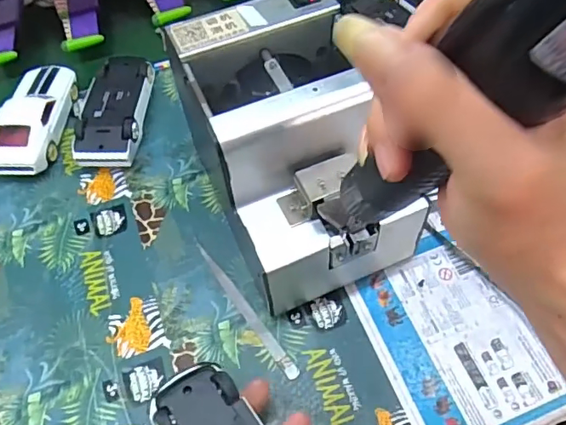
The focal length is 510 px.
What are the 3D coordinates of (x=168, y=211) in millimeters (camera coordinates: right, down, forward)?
(-100, -1, 451)

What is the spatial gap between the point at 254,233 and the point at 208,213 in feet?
0.381

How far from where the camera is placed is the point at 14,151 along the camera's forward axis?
1.504 feet

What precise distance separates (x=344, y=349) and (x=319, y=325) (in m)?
0.026

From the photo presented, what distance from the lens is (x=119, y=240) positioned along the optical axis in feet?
1.438

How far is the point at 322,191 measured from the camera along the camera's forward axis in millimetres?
328

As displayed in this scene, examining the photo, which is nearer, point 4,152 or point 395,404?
point 395,404

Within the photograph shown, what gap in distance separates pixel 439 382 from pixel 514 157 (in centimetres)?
26.1

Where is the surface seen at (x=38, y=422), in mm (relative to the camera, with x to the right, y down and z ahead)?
(-170, 146, 364)

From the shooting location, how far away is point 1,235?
44.8 cm

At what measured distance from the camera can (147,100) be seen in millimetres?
500

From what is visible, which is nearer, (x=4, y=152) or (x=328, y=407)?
(x=328, y=407)

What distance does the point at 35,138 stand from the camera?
0.464m

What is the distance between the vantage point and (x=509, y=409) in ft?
1.151

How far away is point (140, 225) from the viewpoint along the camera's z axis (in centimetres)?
44.4

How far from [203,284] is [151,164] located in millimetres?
135

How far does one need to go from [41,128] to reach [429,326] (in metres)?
0.376

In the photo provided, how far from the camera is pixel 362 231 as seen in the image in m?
0.347

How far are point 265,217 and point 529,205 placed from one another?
21.4 cm

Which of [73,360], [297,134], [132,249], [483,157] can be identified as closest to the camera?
[483,157]

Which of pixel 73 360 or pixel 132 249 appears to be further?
pixel 132 249

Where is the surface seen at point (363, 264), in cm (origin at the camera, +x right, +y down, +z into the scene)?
(6.5, 4.1, 40.9)

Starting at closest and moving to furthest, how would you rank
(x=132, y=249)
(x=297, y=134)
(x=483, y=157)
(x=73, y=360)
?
1. (x=483, y=157)
2. (x=297, y=134)
3. (x=73, y=360)
4. (x=132, y=249)
